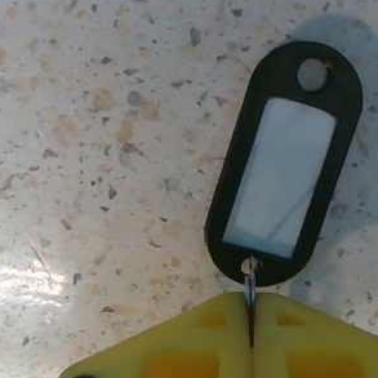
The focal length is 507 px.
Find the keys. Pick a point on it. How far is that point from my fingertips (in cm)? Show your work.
Where the fingertips would meet: pixel (253, 321), depth ≈ 9.3 cm
Keys: pixel (276, 174), depth ≈ 9.9 cm
Ahead = object depth - fingertip depth = 9.9 - 9.3 = 0.6 cm
Right of the fingertips ≈ 0.5 cm
Down from the fingertips ≈ -2.7 cm
Total distance = √(ahead² + right² + down²) = √(0.6² + 0.5² + (-2.7)²) = 2.8 cm
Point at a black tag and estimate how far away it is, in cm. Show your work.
Location: (286, 129)
Edge pixels: (255, 256), (321, 44)
Span in pixels = √((321 - 255)² + (256 - 44)²) = 222 px
Actual span ≈ 4.3 cm
Distance from the camera = focal length · actual span / span in pixels = 507 · 4.3 / 222 = 9.8 cm
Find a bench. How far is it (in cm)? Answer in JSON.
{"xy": [26, 14], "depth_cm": 8.9}
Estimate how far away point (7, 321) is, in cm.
9.9
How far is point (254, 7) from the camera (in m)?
0.093
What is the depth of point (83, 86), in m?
0.092
